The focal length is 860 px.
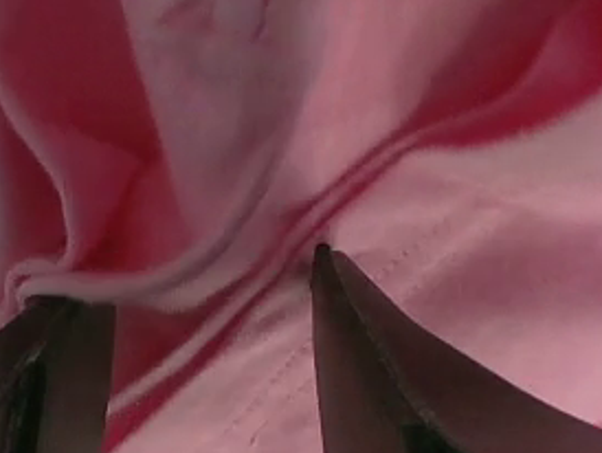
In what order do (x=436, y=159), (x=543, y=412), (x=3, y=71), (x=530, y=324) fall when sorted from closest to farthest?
(x=543, y=412)
(x=3, y=71)
(x=436, y=159)
(x=530, y=324)

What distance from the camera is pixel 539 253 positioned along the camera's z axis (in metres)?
0.160

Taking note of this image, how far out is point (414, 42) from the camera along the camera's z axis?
0.449 feet

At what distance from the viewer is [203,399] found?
16.2 centimetres

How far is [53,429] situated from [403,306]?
0.084 meters

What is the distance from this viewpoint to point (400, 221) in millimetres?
151

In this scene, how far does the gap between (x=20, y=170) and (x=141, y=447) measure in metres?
0.062

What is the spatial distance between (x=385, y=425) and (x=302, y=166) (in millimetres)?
62

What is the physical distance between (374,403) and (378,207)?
0.060 m

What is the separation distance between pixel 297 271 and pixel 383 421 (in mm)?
67

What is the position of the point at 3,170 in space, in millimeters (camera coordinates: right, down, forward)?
(-47, -9, 131)

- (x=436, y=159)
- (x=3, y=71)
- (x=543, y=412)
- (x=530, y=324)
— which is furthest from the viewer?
(x=530, y=324)

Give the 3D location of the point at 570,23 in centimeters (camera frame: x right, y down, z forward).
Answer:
(4.2, -3.2, 13.8)

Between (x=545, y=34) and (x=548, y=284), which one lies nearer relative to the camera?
(x=545, y=34)

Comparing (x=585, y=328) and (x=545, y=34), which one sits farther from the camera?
(x=585, y=328)

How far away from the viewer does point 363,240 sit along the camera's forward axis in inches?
5.99

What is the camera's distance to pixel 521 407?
0.280 ft

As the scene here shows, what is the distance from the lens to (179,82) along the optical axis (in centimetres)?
12.7

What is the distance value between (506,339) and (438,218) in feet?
0.100

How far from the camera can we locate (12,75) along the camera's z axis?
0.123 meters

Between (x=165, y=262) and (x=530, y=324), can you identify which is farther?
(x=530, y=324)

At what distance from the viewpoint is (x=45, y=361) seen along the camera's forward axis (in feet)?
0.309

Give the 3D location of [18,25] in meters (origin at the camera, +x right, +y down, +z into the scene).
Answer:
(-0.041, -0.029, 0.121)
